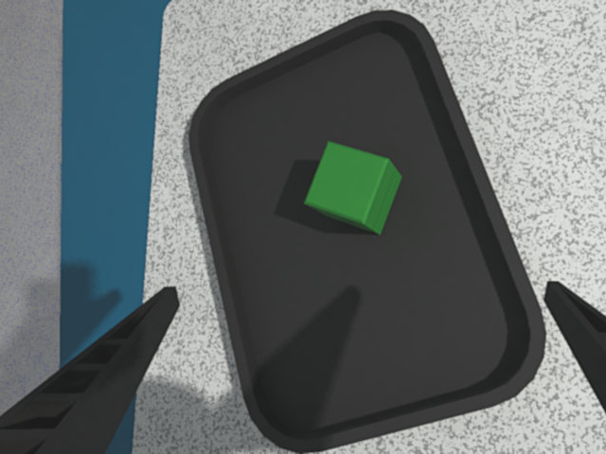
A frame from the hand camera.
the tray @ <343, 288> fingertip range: 10.1 centimetres
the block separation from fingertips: 8.3 centimetres
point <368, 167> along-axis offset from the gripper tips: 8.6 centimetres
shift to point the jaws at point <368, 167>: right: 0.4 centimetres, up: 0.7 centimetres
